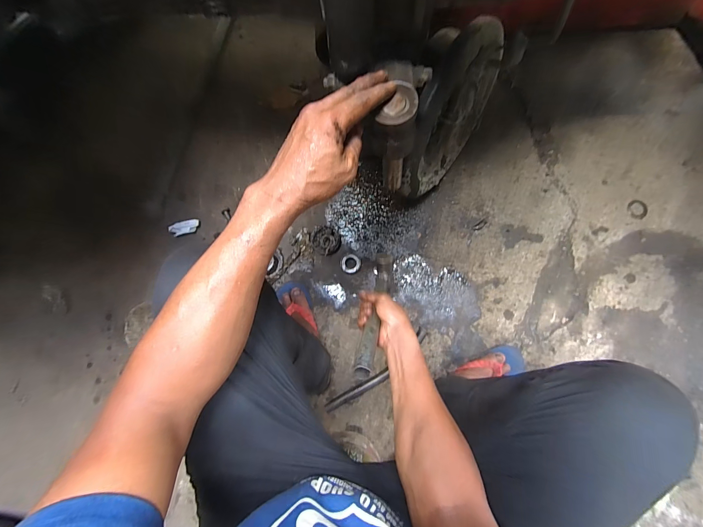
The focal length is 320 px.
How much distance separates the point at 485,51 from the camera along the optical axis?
1.732 feet

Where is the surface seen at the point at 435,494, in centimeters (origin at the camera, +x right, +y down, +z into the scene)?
(9.5, 26.1, 35.7)

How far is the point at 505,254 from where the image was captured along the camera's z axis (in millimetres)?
782

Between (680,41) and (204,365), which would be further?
(680,41)

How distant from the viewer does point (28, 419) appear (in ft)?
2.517

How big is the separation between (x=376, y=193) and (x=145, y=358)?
656 millimetres

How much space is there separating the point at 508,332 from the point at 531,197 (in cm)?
34.2

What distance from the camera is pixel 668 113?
0.788 m

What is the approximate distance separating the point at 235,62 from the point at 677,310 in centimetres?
127.6

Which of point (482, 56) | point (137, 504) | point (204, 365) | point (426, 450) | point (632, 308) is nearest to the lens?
point (137, 504)

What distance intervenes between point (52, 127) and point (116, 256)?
38.8 centimetres

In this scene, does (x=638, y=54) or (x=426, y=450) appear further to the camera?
(x=638, y=54)

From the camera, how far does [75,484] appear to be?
0.698 feet

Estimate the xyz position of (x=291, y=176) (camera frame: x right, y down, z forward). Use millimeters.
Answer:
(-58, -84, 306)

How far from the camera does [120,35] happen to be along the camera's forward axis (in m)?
0.782

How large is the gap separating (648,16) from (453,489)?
3.838 ft

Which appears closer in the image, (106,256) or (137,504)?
(137,504)

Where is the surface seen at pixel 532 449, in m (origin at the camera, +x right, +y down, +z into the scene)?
(0.198, 0.204, 0.345)

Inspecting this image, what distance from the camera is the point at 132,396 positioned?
26.9 centimetres

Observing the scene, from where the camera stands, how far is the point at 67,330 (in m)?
0.791

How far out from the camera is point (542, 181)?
2.620 ft

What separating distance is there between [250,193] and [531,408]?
401 mm

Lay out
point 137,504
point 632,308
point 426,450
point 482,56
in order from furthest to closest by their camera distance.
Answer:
point 632,308 → point 482,56 → point 426,450 → point 137,504
